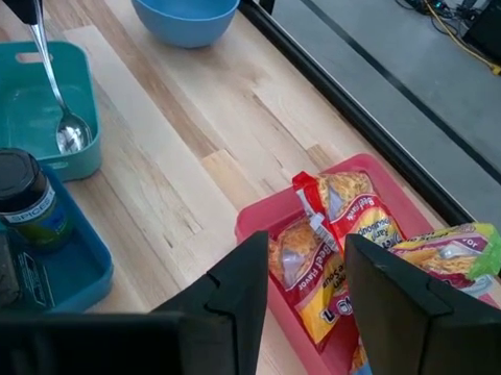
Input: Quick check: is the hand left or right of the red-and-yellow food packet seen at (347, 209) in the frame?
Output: left
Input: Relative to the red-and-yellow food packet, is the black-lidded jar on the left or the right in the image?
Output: left
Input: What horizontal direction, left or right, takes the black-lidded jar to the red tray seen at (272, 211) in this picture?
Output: right
